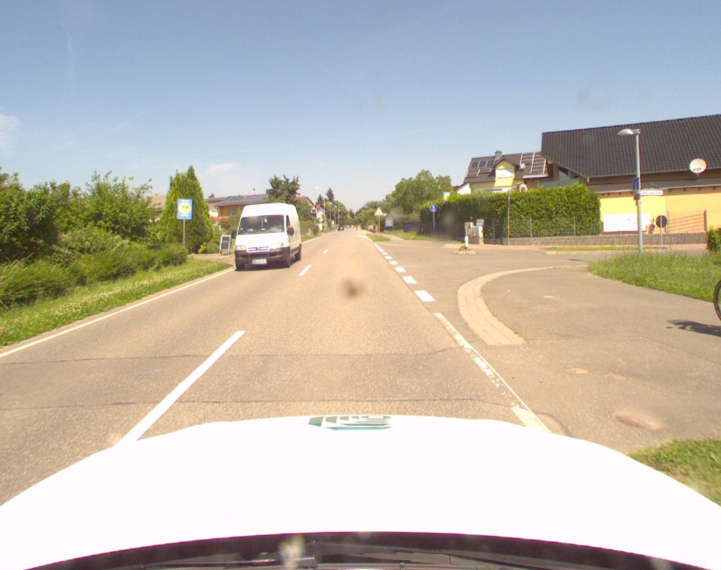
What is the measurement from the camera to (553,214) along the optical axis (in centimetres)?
3003

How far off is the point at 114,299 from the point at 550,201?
2620cm

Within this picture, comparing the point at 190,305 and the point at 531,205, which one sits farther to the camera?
the point at 531,205

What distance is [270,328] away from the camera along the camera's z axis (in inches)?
297

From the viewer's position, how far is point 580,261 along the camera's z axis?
63.6 ft

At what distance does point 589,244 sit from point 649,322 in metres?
18.8

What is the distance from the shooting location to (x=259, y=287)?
12.8 m

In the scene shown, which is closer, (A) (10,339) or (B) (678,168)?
(A) (10,339)

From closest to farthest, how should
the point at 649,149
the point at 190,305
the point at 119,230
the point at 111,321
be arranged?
1. the point at 111,321
2. the point at 190,305
3. the point at 119,230
4. the point at 649,149

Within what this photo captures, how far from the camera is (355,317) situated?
8306 mm

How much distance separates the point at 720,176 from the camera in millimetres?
32417

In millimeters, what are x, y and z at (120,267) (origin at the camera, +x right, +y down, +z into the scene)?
(-7174, -519, 14897)

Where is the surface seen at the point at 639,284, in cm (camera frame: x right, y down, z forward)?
(591, -4, 1107)

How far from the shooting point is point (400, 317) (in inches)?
325

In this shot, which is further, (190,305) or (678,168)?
(678,168)

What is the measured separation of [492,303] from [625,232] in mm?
24918

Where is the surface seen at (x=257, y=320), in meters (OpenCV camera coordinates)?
(-1.65, 0.53, 8.15)

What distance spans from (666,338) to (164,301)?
912 centimetres

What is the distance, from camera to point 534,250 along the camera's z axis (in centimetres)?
2579

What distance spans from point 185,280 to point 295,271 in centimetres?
343

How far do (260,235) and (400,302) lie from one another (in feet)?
33.8

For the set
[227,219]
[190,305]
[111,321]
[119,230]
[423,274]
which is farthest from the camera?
[227,219]

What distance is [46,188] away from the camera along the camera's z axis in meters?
11.5
